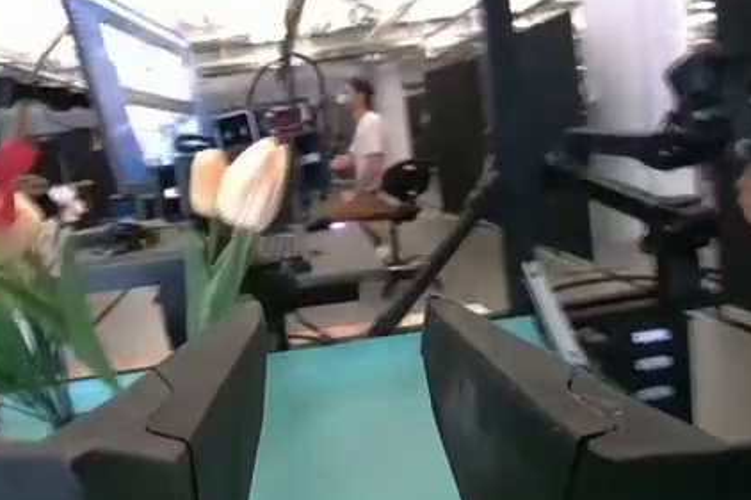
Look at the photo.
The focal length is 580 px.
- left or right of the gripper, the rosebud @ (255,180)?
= left
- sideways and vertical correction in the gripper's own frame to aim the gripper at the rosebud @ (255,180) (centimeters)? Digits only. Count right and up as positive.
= [-3.0, -2.4]
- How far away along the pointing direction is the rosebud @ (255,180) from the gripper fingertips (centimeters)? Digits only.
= 18.0
